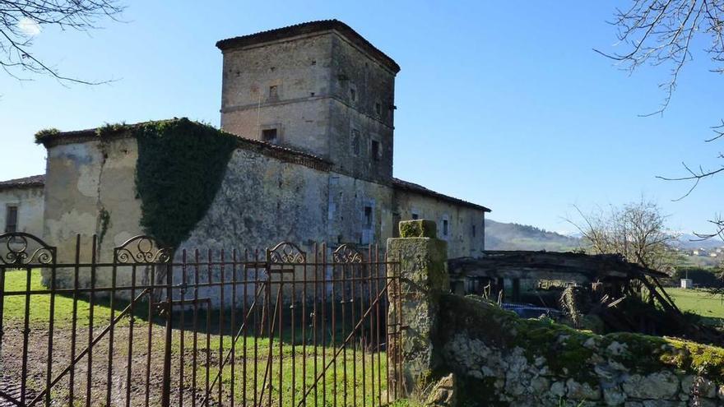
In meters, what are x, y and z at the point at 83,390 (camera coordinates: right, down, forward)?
(-3.68, 2.47, 6.85)

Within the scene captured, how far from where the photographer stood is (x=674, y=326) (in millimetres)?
13672

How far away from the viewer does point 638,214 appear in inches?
1202

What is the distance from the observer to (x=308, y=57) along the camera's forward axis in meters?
20.5

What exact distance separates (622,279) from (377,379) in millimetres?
10265

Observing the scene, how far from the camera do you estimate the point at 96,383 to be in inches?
281

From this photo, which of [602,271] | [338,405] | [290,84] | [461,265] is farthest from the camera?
[290,84]

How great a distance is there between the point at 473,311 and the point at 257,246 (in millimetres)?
12127

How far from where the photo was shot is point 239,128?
21609mm

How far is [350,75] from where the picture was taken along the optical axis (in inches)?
841

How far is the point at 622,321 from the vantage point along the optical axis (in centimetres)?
1433

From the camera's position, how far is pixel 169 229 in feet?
45.8

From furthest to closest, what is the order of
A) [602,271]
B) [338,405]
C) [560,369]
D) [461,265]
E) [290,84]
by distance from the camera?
1. [290,84]
2. [461,265]
3. [602,271]
4. [338,405]
5. [560,369]

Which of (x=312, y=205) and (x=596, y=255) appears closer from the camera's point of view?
(x=596, y=255)

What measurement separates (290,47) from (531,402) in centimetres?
1848

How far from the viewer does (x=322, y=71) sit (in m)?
20.2

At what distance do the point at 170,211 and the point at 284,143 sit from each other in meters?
7.52

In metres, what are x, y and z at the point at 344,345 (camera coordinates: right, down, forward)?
(-0.17, 1.38, 5.03)

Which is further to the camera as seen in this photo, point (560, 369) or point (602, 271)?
point (602, 271)

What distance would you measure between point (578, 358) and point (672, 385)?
0.75m

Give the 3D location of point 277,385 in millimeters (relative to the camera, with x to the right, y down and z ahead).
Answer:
(-1113, 2399, 6840)

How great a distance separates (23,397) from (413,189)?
74.8 feet
